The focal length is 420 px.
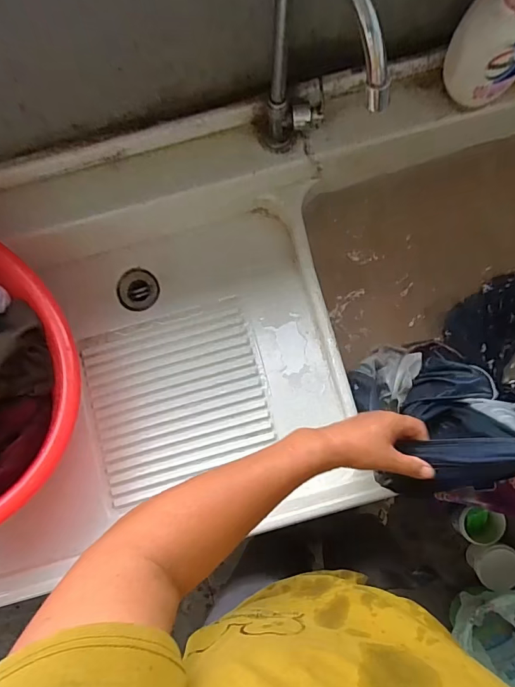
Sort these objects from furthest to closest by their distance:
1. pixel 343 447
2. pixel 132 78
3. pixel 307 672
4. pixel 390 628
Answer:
pixel 132 78, pixel 343 447, pixel 390 628, pixel 307 672

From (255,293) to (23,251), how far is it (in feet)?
1.151

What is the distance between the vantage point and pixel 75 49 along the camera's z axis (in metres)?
0.575

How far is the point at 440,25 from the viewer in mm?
644

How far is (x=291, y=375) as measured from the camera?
25.43 inches

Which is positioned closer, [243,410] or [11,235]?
[243,410]

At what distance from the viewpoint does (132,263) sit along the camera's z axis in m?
0.739

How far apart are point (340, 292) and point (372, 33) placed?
0.326 meters

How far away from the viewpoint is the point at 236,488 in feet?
1.098

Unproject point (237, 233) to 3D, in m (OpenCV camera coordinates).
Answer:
(-0.024, -0.146, 0.728)

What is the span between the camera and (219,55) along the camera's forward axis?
2.033ft

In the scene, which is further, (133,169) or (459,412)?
(133,169)

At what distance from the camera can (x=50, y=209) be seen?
2.313 feet

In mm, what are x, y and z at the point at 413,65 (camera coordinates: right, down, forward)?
(217, -344, 677)

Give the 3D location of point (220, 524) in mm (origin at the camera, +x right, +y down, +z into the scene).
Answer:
(-30, 152, 321)

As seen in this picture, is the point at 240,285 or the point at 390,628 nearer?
the point at 390,628

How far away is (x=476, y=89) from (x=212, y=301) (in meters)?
0.442

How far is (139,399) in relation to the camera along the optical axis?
652 millimetres

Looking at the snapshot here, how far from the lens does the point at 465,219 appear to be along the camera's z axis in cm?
74.6

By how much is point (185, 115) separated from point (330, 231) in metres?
0.249

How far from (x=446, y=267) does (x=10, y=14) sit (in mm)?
609

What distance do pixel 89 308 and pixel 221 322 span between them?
0.732ft

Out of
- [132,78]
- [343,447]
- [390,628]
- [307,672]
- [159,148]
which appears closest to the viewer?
[307,672]
